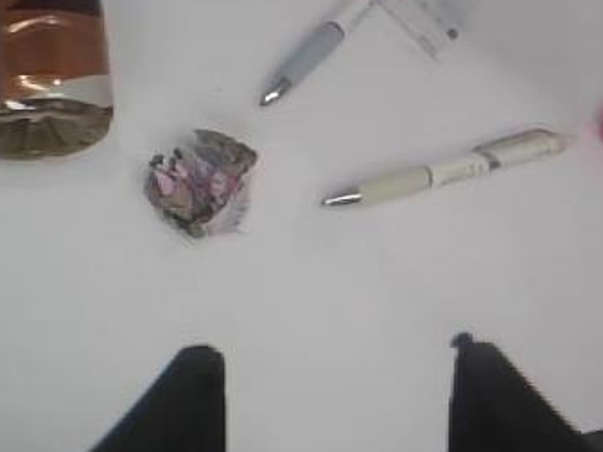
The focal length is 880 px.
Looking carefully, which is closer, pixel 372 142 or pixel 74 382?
pixel 74 382

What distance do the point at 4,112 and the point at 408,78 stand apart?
0.658 ft

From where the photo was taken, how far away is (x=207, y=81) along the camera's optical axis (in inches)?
15.20

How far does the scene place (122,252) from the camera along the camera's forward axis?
35.7 centimetres

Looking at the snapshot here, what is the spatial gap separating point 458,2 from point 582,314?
0.169 meters

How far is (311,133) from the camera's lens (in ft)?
1.312

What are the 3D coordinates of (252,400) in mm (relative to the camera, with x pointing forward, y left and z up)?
(365, 20, -71)

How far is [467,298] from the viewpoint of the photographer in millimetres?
413

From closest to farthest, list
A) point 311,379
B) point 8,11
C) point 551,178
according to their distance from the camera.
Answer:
point 8,11
point 311,379
point 551,178

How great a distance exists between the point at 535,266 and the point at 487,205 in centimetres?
3.8

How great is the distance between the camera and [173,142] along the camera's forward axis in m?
0.375

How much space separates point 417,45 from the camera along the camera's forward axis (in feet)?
1.417

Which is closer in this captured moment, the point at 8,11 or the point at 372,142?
the point at 8,11

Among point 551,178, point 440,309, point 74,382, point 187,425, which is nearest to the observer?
point 187,425

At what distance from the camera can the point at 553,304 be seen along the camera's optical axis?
431mm

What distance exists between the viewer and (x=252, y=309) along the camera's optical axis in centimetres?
37.3

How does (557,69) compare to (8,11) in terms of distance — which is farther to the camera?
(557,69)

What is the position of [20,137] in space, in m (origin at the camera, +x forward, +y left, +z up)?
(0.321, 0.101, 0.032)

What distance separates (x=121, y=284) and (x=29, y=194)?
50 mm

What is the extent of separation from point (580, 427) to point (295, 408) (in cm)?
14.6

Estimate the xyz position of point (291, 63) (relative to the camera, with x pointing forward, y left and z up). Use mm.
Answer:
(396, 4, 74)

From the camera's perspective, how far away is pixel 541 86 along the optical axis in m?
0.457

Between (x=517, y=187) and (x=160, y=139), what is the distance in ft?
0.591
